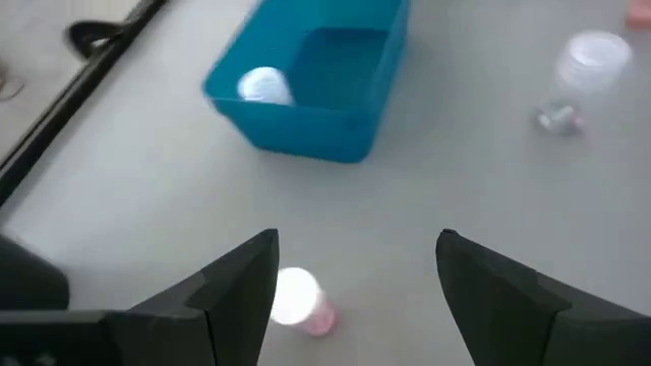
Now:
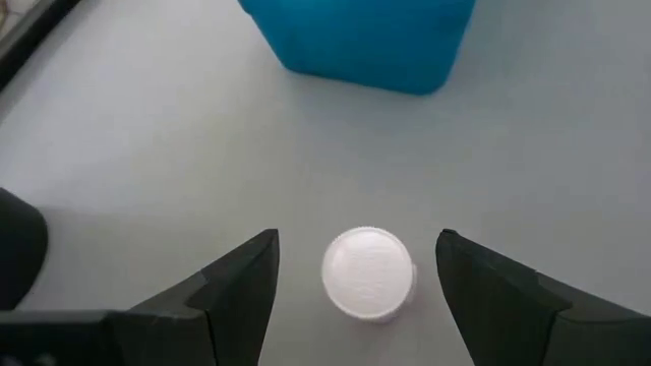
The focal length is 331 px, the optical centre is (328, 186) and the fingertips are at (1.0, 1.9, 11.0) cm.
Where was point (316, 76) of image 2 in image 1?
[278, 152]
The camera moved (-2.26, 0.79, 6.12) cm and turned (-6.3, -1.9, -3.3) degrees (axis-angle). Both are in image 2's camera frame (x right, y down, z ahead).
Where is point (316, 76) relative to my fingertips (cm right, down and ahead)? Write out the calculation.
Match in image 1: (278, 152)
Lens distortion: small
Without the rotation = (278, 152) rotated by (6.3, 1.9, 3.3) degrees = (292, 112)
Shift in y = 112 - 76 = 36 px
Pixels from centre = 112 - 186 = -74 px
Depth = (focal length · move down - pixels from centre · move ahead) / shift = (331 · 0.79 - (-74) · 6.12) / 36 = (261.49 - (-452.88)) / 36 = 714.37 / 36 = 19.8 cm
Right of the camera = (x - centre x) · depth / focal length = (316 - 328) · 19.8 / 331 = -0.7 cm
Down from the camera = (y - centre y) · depth / focal length = (76 - 186) · 19.8 / 331 = -6.6 cm
From the fingertips = (right, down, depth) - fingertips = (-0.7, -6.6, 19.8) - (1.0, 1.9, 11.0) = (-1.7, -8.5, 8.8) cm
Between the fingers? no
